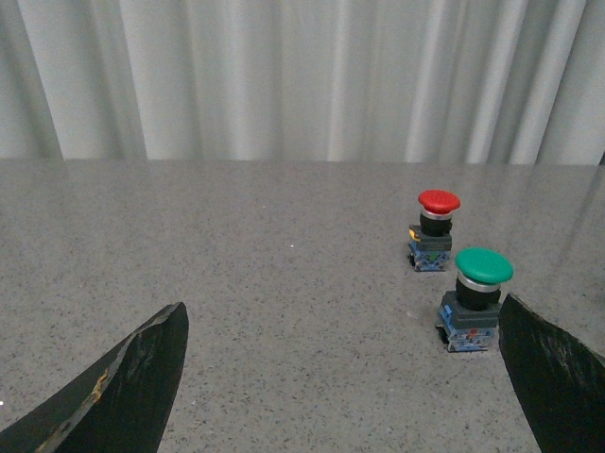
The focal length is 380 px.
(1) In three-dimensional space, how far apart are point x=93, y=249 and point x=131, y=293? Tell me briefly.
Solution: Roughly 10.7 centimeters.
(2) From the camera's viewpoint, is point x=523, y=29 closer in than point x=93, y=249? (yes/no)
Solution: no
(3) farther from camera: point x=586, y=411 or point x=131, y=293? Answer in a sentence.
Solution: Point x=131, y=293 sits farther back.
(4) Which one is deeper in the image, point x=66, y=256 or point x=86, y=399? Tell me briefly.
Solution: Point x=66, y=256, by depth.
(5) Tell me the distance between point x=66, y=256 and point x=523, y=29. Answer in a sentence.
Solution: I'd say 71.2 centimeters.
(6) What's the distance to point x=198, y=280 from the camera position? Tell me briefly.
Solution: Around 36.7 centimeters.
